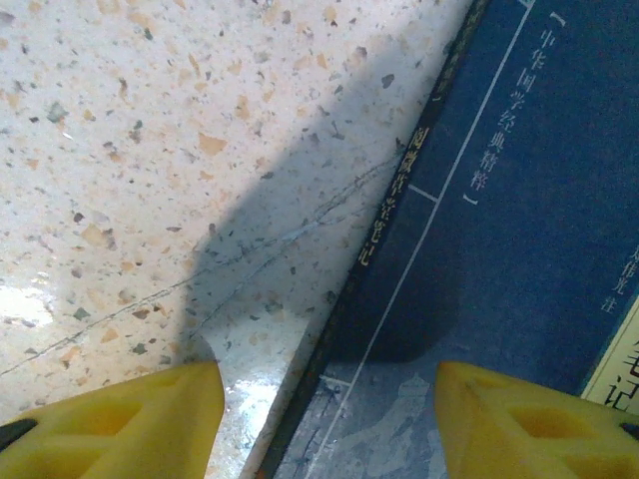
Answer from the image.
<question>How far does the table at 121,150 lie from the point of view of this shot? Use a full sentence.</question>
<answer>By my estimate, the table at 121,150 is 8cm from the camera.</answer>
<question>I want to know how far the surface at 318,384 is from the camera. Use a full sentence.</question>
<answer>From the viewpoint of this photo, the surface at 318,384 is 9cm away.</answer>
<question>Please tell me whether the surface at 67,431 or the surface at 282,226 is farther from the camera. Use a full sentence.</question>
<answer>As for the surface at 67,431 and the surface at 282,226, the farther away is the surface at 282,226.</answer>
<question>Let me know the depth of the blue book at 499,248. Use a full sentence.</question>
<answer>The range from the camera to the blue book at 499,248 is 10cm.</answer>
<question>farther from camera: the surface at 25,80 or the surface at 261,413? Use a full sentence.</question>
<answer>Between the surface at 25,80 and the surface at 261,413, the greater distance from the camera belongs to the surface at 261,413.</answer>
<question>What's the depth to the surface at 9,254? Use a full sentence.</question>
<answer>In camera coordinates, the surface at 9,254 has a depth of 7cm.</answer>
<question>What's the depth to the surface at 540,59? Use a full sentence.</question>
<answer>The image puts the surface at 540,59 at a depth of 9cm.</answer>
